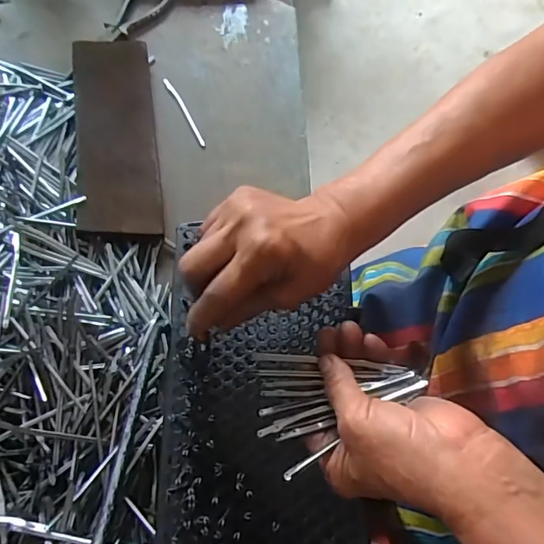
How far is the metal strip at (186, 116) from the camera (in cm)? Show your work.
Edges: (164, 78), (205, 148)
Actual span ≈ 9.4 cm
Span in the image = √((205 - 164)² + (148 - 78)²) = 81 px
Focal length ≈ 480 px
Depth = focal length · actual span / span in the image = 480 · 9.4 / 81 = 55.7 cm
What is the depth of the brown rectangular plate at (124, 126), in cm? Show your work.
Edges: (114, 42), (120, 233)
Actual span ≈ 21.1 cm
Span in the image = √((120 - 114)² + (233 - 42)²) = 191 px
Depth = focal length · actual span / span in the image = 480 · 21.1 / 191 = 53.0 cm
